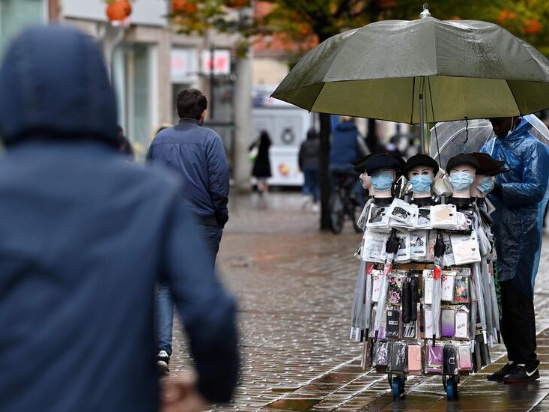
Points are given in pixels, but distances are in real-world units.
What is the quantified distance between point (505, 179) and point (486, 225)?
1.01 metres

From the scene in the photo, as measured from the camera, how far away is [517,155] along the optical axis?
1555 centimetres

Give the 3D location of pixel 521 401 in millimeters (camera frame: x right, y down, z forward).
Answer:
(1389, 1097, 14155)

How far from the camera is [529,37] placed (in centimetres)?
5550

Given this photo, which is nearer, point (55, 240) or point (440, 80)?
point (55, 240)

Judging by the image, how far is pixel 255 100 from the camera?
249ft

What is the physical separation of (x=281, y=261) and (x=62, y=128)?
26.8 m

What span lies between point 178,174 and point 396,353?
8.84 ft

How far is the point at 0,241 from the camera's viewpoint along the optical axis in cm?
456

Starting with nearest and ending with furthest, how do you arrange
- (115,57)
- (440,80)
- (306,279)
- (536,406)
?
(536,406), (440,80), (306,279), (115,57)

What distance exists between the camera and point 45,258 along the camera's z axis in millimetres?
4543

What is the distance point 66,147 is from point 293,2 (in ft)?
115

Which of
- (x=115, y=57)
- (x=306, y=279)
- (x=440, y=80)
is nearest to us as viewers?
(x=440, y=80)

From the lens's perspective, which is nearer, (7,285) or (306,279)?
(7,285)

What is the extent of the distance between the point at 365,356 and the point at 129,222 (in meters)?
9.77

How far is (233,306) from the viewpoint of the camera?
4852mm

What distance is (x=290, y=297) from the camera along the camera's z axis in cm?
2436

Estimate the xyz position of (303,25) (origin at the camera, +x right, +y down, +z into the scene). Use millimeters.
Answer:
(496, -3068, 42718)

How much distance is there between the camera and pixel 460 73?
13.9 meters

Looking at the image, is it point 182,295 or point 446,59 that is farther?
point 446,59

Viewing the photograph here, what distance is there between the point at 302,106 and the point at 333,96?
48 cm

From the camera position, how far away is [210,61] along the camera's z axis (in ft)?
199

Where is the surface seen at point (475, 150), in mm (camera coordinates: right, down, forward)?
(1335, -365, 16687)
